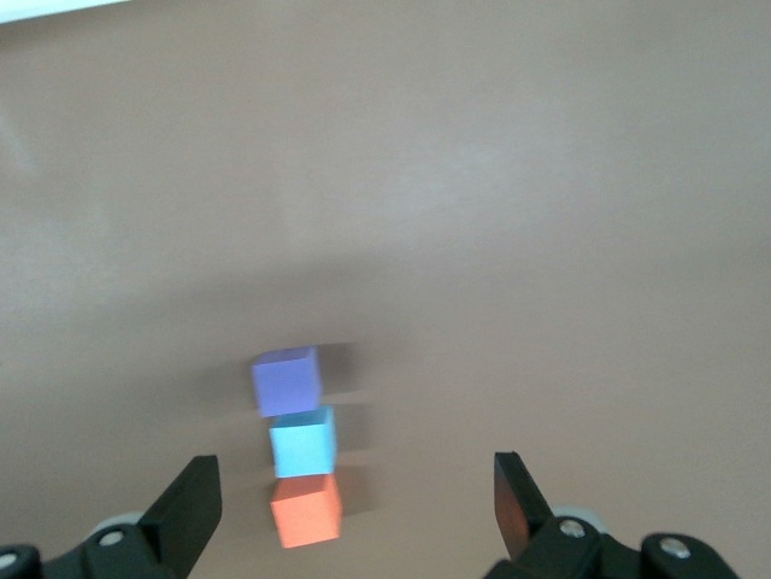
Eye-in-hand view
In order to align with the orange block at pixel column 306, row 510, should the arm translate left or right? left
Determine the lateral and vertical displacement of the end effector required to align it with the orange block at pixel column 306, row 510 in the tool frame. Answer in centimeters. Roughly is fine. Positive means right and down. -8, 23
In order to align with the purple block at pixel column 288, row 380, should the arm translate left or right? left
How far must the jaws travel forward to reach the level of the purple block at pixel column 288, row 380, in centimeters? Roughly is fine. 34
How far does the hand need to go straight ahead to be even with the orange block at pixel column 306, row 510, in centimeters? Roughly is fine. 34
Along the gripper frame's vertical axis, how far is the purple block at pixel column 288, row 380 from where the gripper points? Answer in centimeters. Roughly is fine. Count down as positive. 8
